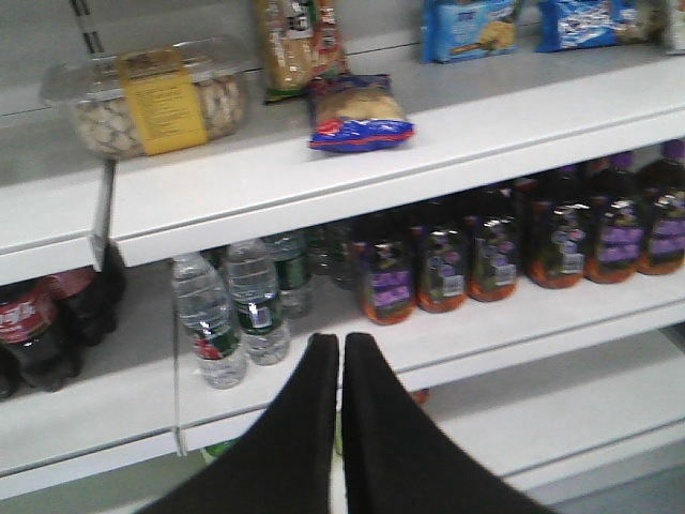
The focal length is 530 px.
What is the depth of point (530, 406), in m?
1.096
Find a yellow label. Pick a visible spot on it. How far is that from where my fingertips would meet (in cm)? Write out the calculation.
Where the fingertips would meet: pixel (342, 373), depth ≈ 12.0 cm
Yellow label: pixel (161, 93), depth ≈ 57.4 cm
Ahead = object depth - fingertip depth = 57.4 - 12.0 = 45.4 cm
Right of the fingertips ≈ -19.5 cm
Down from the fingertips ≈ -18.9 cm
Distance = √(ahead² + right² + down²) = √(45.4² + (-19.5)² + (-18.9)²) = 52.9 cm
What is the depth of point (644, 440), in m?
1.046
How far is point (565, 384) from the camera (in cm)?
112.7
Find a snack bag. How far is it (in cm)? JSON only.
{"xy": [358, 115], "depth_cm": 57.1}
